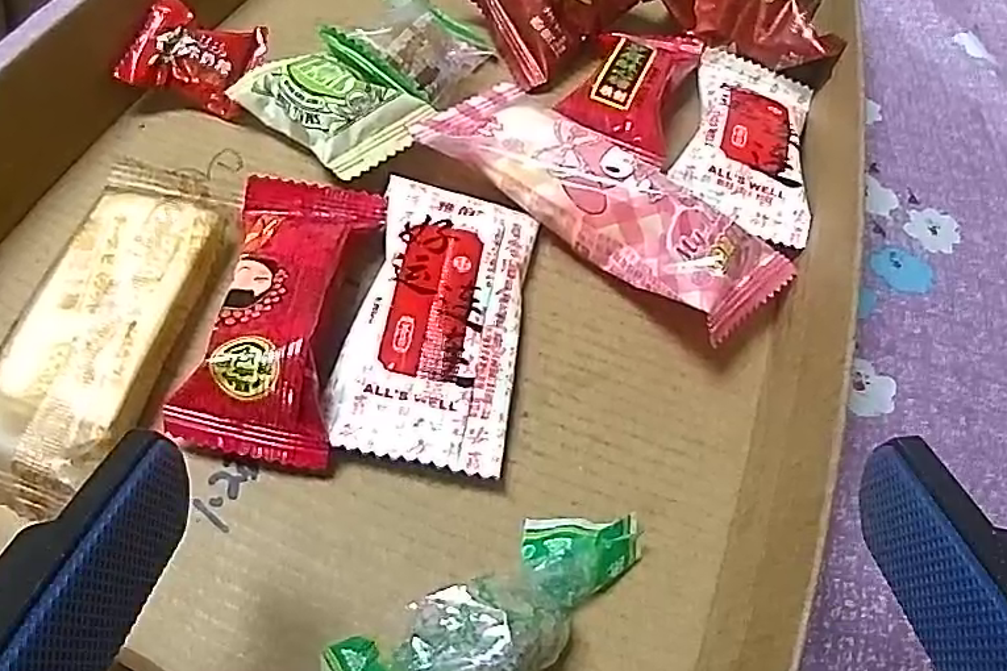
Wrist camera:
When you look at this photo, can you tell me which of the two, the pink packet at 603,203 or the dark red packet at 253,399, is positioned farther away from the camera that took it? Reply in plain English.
It's the pink packet.
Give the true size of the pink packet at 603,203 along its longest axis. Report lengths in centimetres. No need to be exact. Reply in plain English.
It's about 9 centimeters long.
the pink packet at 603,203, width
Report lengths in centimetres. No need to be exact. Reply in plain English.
roughly 3 centimeters
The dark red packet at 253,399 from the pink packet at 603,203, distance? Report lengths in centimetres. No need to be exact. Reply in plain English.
About 9 centimeters.
